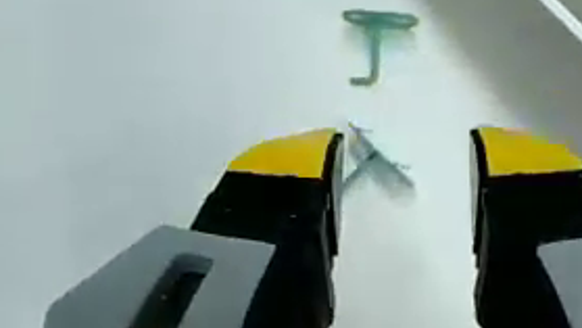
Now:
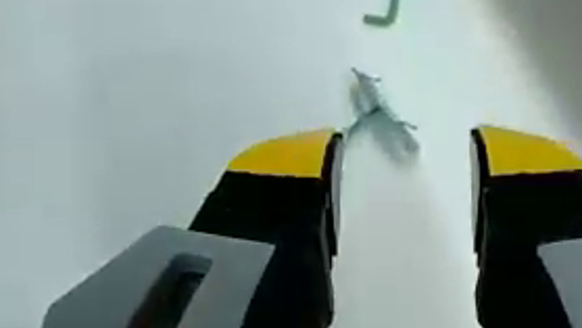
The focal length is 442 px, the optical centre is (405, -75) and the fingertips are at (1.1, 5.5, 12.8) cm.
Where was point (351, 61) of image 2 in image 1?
[346, 117]
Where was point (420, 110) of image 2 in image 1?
[411, 154]
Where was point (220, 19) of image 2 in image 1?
[219, 93]
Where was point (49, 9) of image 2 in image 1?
[53, 94]
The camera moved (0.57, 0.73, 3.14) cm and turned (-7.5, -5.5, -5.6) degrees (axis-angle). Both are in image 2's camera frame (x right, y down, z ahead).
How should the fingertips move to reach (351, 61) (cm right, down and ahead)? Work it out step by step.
In image 1: (346, 117)
Lens distortion: too large to triangulate
Depth by eye ≈ 19.6 cm
Right of the camera ≈ -2.5 cm
Down from the camera ≈ 6.3 cm
From the fingertips = (right, down, depth) - fingertips = (-2.5, 6.3, 19.6) - (1.1, 5.5, 12.8) = (-3.6, 0.8, 6.8) cm
Between the fingers? no
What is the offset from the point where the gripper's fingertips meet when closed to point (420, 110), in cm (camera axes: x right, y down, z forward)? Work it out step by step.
In image 1: (411, 154)
Lens distortion: too large to triangulate
Depth by eye ≈ 18.1 cm
Right of the camera ≈ 0.7 cm
Down from the camera ≈ 8.1 cm
From the fingertips = (right, down, depth) - fingertips = (0.7, 8.1, 18.1) - (1.1, 5.5, 12.8) = (-0.4, 2.6, 5.3) cm
Between the fingers? no
